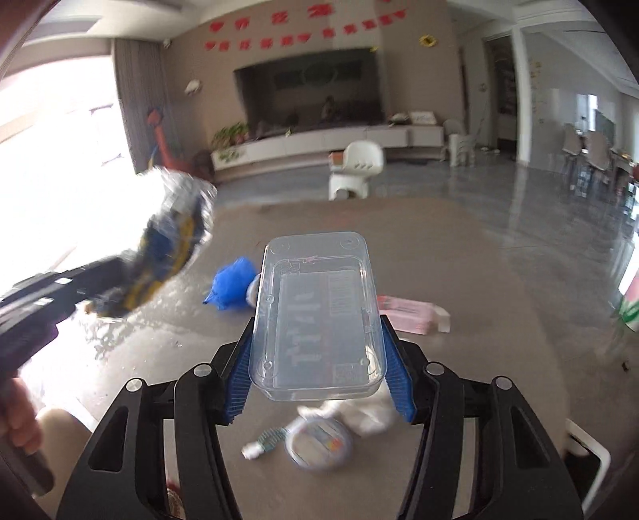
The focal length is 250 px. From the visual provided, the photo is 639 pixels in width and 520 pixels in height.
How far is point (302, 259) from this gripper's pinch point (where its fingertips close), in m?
0.040

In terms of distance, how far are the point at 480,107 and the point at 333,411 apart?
470.4cm

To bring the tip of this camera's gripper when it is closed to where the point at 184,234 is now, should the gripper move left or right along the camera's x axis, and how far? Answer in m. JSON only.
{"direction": "left", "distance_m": 0.087}

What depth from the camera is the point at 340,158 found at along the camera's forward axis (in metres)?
2.394

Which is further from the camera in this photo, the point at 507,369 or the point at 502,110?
the point at 502,110

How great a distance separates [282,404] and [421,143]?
2.798m

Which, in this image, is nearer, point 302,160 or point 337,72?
point 337,72

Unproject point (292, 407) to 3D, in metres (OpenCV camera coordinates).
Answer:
(-0.027, 0.147, 0.220)

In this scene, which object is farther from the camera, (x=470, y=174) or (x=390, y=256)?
(x=470, y=174)

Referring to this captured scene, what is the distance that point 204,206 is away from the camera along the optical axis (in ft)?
0.484

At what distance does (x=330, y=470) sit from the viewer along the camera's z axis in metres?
0.160

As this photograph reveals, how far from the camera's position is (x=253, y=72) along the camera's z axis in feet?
6.696

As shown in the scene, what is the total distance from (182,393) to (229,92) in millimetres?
3157

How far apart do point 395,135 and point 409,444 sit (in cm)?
268.3

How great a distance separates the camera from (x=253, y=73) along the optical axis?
6.731 ft

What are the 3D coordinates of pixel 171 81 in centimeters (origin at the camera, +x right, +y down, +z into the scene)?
(-191.7, -236.6, 206.4)

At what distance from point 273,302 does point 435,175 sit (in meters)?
2.460

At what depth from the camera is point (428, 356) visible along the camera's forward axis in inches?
9.67

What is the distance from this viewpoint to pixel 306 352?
10.0cm

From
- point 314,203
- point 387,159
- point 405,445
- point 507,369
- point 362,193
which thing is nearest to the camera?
point 405,445

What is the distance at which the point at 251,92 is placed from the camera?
218.6 centimetres

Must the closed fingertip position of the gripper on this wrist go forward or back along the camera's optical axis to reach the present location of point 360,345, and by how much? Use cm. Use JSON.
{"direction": "back", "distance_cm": 3.0}

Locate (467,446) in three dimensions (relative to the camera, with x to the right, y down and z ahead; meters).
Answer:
(0.140, 0.171, 0.149)

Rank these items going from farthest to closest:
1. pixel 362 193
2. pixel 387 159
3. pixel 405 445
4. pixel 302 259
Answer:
pixel 387 159, pixel 362 193, pixel 405 445, pixel 302 259

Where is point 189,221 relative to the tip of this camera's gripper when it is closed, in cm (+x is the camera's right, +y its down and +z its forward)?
(-8.4, -6.3, 1.0)

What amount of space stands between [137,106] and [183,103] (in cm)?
69.1

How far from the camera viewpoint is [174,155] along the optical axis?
91.99 inches
